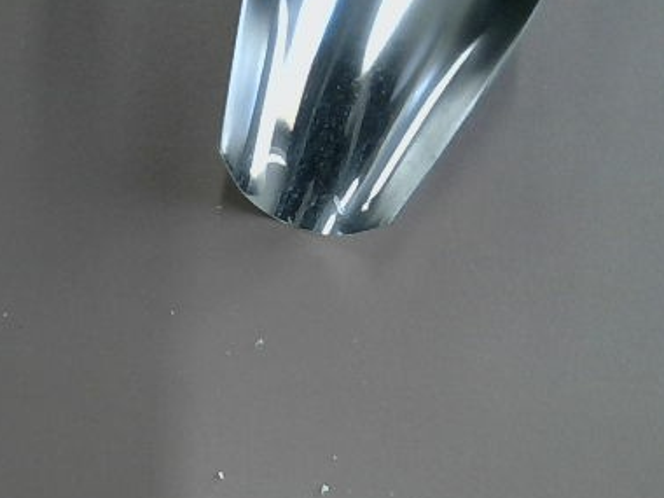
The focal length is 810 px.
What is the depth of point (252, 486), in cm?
31.7
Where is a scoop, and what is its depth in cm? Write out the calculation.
Location: (380, 27)
Edges: (237, 45), (487, 86)
Apparent size = sqrt((487 - 237)**2 + (86 - 45)**2) = 253 px
True size ~ 8.6 cm
Depth = focal length * true size / apparent size = 810 * 8.6 / 253 = 27.5 cm
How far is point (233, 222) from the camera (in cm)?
31.0
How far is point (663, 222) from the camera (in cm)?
29.9
